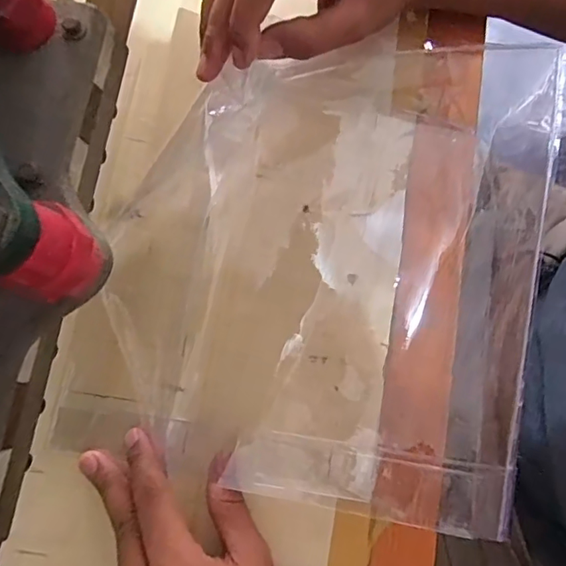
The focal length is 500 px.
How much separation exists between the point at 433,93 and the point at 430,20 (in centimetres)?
5.8

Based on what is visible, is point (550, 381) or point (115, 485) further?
point (550, 381)

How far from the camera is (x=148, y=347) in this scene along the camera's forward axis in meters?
0.350

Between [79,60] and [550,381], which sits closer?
[79,60]

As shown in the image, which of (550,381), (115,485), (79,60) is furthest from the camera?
(550,381)

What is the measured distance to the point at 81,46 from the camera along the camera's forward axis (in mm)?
262

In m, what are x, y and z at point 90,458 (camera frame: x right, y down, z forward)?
(-0.117, 0.110, 0.329)

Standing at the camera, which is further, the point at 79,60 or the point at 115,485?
the point at 115,485

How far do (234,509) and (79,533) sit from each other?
0.110 m

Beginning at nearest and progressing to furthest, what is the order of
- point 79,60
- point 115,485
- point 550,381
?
1. point 79,60
2. point 115,485
3. point 550,381

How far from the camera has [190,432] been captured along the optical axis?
1.084 ft

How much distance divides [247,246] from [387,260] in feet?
0.318

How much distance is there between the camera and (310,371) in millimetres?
332

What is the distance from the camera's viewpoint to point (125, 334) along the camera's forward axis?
35.3 centimetres

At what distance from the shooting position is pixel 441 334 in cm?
32.1

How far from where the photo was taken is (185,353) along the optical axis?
1.134ft

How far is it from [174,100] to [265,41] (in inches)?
4.13

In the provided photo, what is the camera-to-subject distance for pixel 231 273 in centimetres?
34.8

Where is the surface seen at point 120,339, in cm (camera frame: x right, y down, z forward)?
(-10.7, 3.8, 35.3)

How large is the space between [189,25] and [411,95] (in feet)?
0.571

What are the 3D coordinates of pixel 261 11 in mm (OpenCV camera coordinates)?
(-10, -149, 277)

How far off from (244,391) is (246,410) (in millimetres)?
13

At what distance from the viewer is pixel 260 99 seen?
13.92 inches
